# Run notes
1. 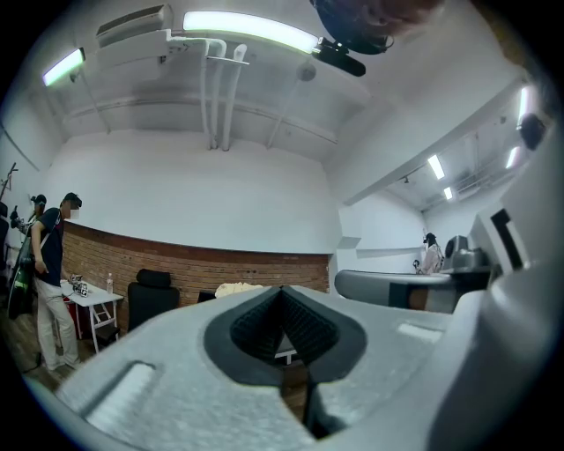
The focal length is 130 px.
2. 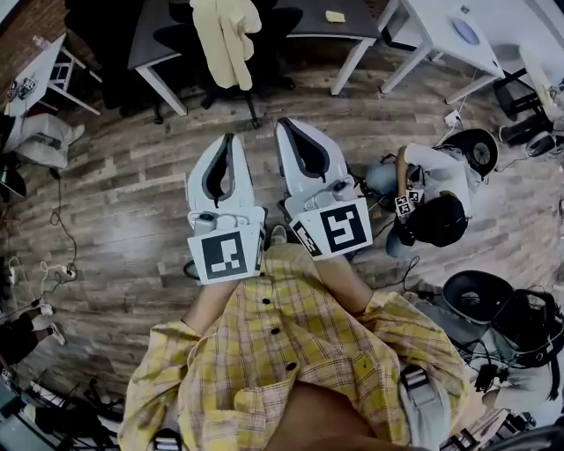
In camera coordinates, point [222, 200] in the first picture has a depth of one hundred forty-seven centimetres.
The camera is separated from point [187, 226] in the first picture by one hundred twenty-four centimetres.
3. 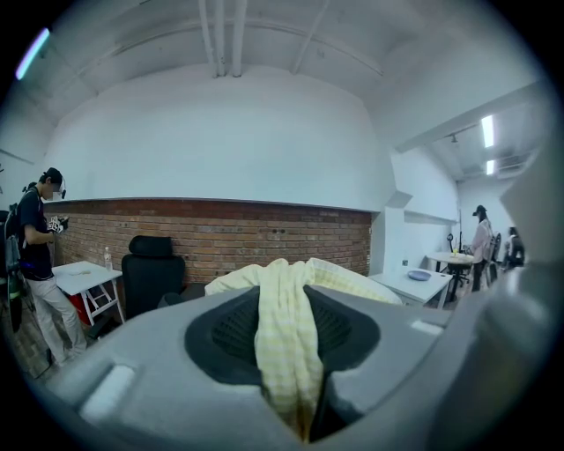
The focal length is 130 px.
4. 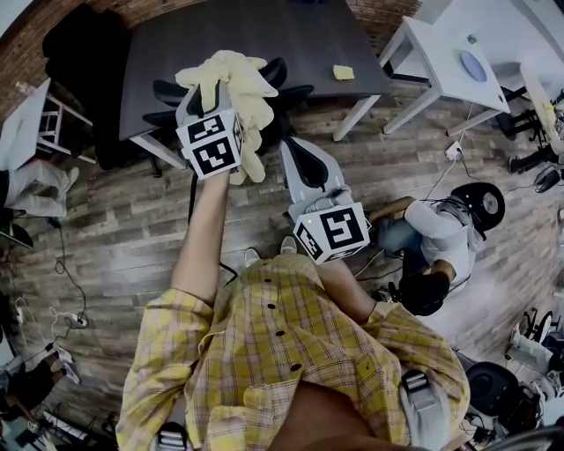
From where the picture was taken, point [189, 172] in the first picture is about one hundred forty centimetres away.
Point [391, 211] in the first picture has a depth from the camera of two hundred ninety-four centimetres.
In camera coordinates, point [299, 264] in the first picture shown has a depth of one hundred seventy-one centimetres.
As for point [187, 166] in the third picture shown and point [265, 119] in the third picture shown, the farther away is point [265, 119] in the third picture shown.
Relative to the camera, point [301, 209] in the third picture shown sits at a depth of one hundred twenty centimetres.
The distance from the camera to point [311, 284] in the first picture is one hundred sixty-eight centimetres.
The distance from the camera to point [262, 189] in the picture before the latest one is ninety-nine centimetres.
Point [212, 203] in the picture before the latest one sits one hundred centimetres from the camera.
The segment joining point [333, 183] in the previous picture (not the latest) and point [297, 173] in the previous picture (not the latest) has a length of thirty-six centimetres.
